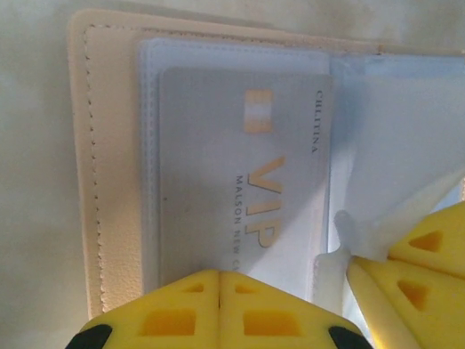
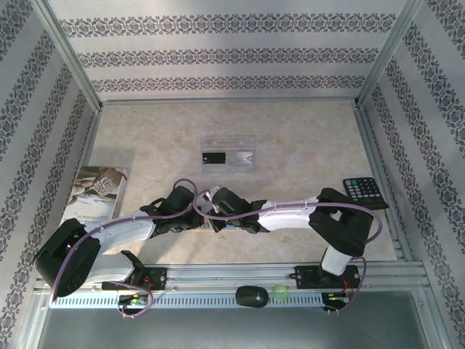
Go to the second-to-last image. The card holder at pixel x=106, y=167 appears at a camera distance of 3.3 in.
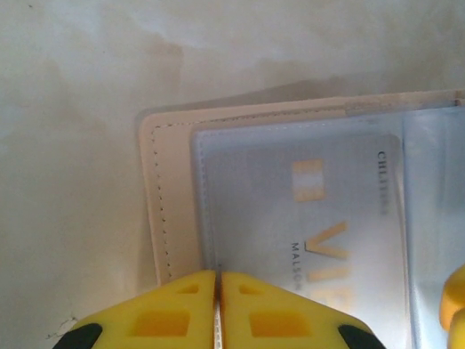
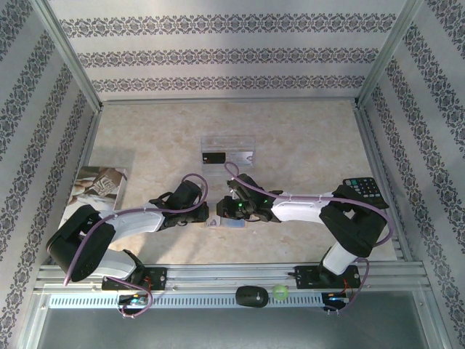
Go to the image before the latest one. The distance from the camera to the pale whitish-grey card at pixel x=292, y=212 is 4.3 in.
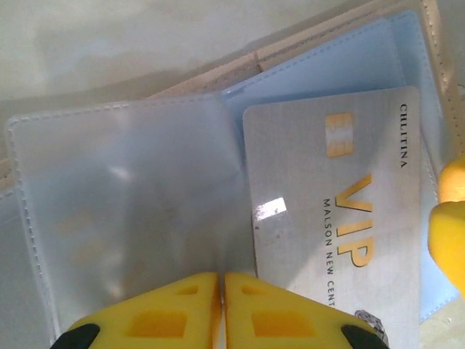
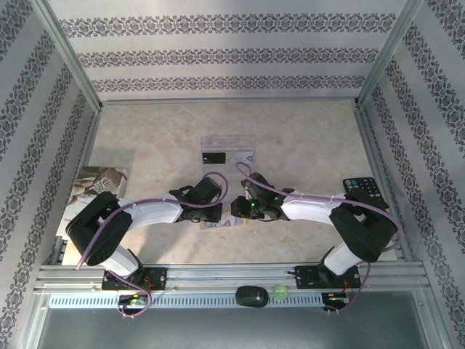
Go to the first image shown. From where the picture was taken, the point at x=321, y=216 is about 4.7 in away.
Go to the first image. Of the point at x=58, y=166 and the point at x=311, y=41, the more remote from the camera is the point at x=311, y=41.
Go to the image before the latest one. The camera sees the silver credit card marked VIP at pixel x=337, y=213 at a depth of 3.9 in.
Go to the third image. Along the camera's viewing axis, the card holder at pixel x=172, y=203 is 3.7 in out.
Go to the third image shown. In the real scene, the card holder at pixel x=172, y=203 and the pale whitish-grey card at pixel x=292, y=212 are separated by 1.5 in, point to point.
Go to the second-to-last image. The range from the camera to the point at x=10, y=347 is 3.3 in.
